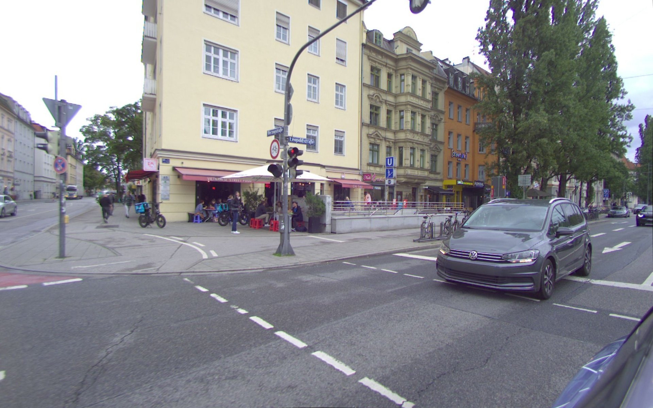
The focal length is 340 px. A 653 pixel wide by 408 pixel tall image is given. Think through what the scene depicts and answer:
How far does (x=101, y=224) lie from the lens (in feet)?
55.9

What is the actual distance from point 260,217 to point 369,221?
5261 millimetres

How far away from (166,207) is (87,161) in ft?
157

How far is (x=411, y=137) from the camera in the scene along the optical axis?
31438 mm

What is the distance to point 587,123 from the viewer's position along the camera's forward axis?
116 ft

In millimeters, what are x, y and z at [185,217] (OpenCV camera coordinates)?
(-7834, 960, 19328)

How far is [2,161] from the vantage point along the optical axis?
186ft

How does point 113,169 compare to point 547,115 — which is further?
point 113,169

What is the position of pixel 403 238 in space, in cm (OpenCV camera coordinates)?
(329, 149, 1365)

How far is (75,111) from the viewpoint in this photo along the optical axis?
8847 millimetres

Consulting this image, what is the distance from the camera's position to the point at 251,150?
22117mm

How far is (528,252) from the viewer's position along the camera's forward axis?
549 centimetres

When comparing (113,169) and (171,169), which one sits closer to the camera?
(171,169)

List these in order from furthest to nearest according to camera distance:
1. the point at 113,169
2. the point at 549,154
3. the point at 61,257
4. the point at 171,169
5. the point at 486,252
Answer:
the point at 113,169
the point at 549,154
the point at 171,169
the point at 61,257
the point at 486,252

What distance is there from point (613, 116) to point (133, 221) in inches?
2355

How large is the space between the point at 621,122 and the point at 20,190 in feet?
335

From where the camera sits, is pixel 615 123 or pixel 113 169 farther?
pixel 113 169

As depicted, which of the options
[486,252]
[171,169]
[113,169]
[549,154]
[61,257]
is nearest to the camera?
[486,252]

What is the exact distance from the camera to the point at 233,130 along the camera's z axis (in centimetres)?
2142

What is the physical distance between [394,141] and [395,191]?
4570 millimetres

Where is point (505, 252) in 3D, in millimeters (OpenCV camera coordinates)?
(2942, 806, 5426)

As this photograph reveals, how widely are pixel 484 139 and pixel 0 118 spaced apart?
72.3 m

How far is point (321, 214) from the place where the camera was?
14796 millimetres
